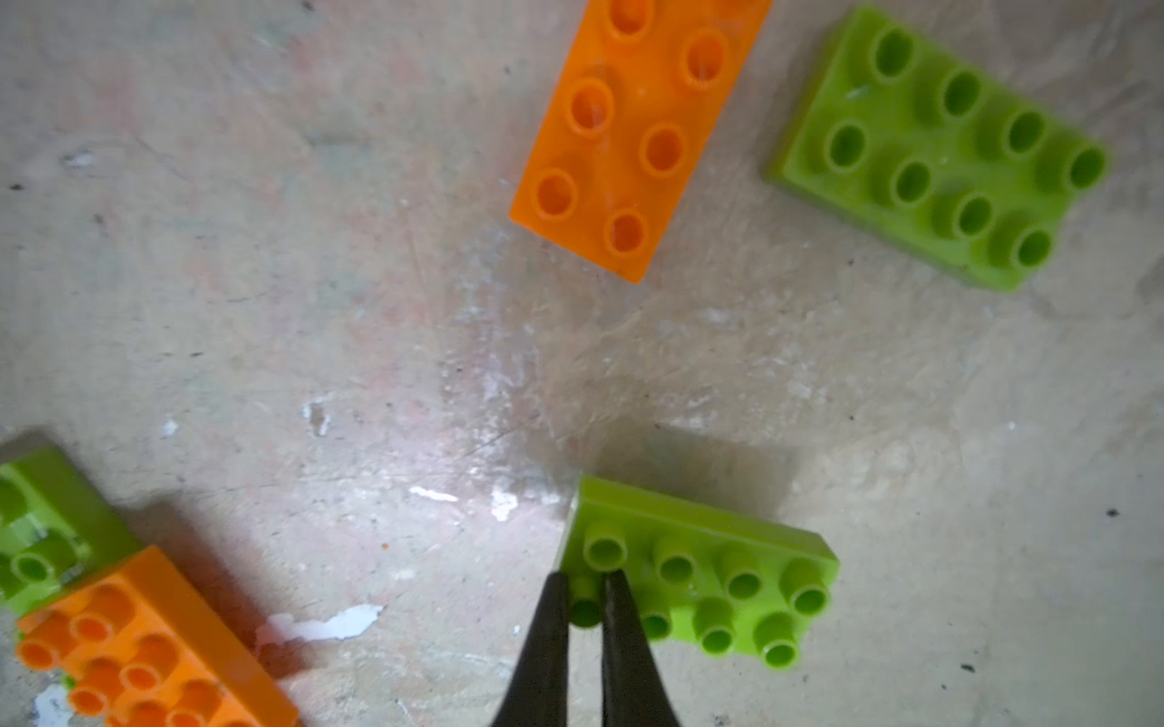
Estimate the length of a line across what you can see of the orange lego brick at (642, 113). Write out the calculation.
True span ≈ 3.1 cm
Endpoints: (561, 76), (705, 142)
Span in pixels = √((705 - 561)² + (142 - 76)²) = 158 px
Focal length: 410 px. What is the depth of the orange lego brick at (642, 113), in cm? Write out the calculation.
Distance = focal length · true span / span in pixels = 410 · 3.1 / 158 = 8.0 cm
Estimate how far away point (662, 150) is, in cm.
8.2
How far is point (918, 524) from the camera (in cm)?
12.4
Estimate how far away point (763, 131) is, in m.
0.092
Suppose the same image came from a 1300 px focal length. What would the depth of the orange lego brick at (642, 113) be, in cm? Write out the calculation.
Distance = focal length · true span / span in pixels = 1300 · 3.1 / 158 = 25.5 cm
